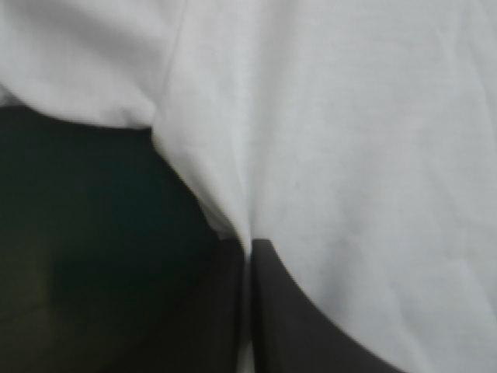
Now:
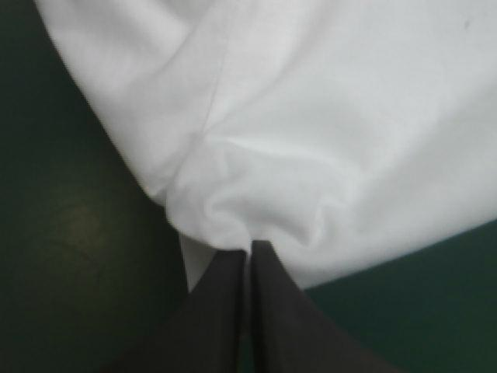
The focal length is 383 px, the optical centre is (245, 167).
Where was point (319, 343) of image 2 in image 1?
on the gripper
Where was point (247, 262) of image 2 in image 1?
on the gripper
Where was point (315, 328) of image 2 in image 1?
on the gripper
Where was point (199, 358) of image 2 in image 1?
on the gripper
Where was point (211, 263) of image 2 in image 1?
on the gripper
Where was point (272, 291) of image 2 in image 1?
on the gripper
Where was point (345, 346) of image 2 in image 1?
on the gripper
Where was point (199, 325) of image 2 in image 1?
on the gripper
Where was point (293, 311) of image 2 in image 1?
on the gripper
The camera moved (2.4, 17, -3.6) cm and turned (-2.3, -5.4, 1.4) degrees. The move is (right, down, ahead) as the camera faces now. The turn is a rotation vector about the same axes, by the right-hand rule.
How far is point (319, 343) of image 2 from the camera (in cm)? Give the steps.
Match in image 1: it moves with the camera, so can't triangulate
Depth ≈ 6.7 cm
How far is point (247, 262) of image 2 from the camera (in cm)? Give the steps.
Match in image 1: it moves with the camera, so can't triangulate
Depth ≈ 10.7 cm
